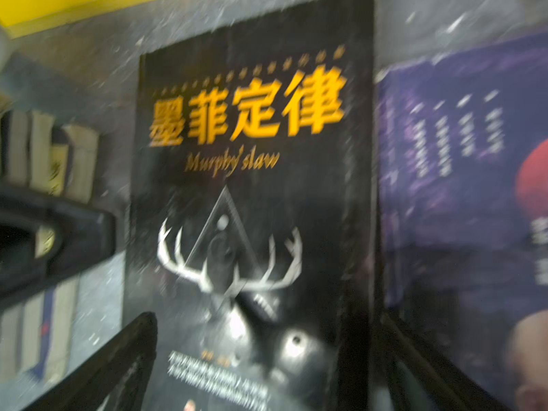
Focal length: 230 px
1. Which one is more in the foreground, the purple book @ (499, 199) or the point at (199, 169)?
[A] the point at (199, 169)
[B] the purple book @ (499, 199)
[B]
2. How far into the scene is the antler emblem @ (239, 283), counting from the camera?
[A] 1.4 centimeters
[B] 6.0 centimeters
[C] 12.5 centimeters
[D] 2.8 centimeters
[C]
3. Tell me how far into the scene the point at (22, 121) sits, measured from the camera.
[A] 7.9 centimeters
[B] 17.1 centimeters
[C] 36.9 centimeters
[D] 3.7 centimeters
[B]
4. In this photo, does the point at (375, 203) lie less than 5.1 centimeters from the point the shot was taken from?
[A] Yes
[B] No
[B]
